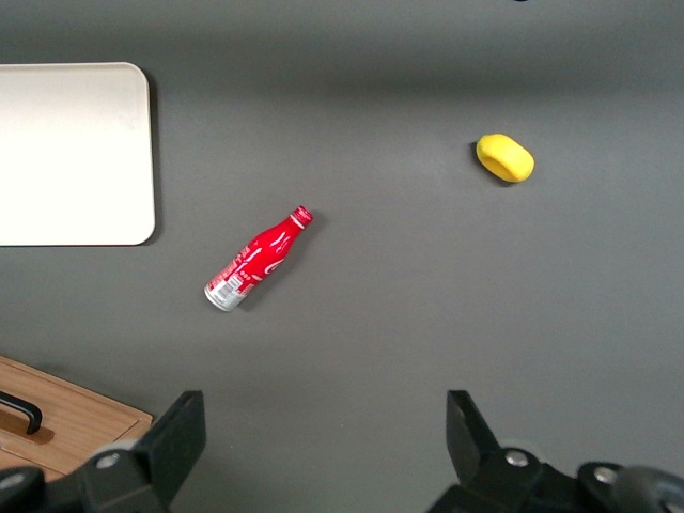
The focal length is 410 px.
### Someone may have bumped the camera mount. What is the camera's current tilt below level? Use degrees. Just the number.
86

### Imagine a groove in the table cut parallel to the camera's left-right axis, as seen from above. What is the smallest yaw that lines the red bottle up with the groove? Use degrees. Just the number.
44

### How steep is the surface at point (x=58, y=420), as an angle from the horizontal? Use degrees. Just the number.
84

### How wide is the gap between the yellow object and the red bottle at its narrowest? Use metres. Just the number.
0.248

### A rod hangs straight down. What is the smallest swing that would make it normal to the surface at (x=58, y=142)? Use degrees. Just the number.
0

